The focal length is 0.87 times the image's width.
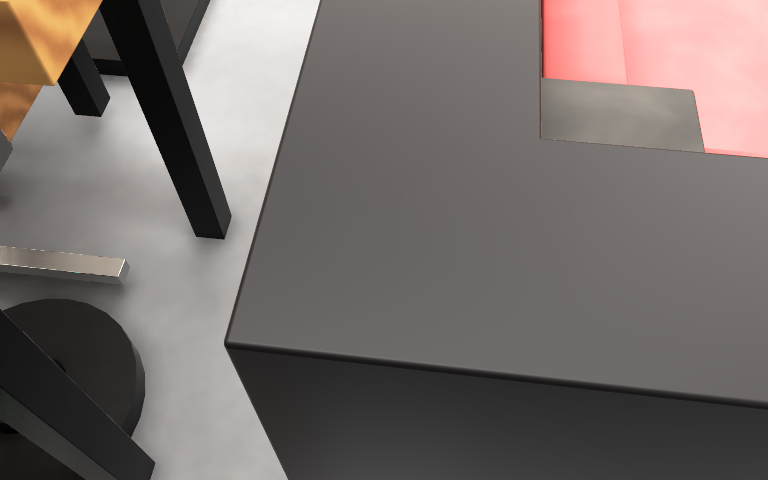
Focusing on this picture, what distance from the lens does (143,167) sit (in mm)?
1452

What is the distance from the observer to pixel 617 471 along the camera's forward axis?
9.36 inches

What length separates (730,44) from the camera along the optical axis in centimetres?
40.6

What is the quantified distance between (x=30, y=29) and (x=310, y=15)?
1446 mm

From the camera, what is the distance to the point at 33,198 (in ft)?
4.62

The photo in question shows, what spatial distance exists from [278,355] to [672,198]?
133 millimetres

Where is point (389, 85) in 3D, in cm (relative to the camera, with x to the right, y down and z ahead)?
(0.2, -5.6, 24.6)

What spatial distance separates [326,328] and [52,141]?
150.9cm

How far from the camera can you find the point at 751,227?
0.689ft

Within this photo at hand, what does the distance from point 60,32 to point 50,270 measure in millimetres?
968

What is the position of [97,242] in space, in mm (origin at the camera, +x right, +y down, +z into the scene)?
(-570, 5, 1344)

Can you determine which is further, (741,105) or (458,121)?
(741,105)

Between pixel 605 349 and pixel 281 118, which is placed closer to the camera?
pixel 605 349

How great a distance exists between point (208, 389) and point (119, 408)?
0.15 m

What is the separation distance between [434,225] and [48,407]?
70.8cm

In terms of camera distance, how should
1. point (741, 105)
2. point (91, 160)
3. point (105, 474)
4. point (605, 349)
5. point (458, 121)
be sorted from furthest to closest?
point (91, 160) → point (105, 474) → point (741, 105) → point (458, 121) → point (605, 349)

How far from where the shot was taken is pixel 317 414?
0.23m

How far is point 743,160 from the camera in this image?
0.23 meters

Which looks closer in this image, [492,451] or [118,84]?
[492,451]

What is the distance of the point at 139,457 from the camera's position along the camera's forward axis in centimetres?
103.3

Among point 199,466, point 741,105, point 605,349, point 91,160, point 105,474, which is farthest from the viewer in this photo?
point 91,160

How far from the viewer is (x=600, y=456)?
0.23 m

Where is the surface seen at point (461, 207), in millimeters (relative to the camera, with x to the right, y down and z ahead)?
(25, -10, 215)
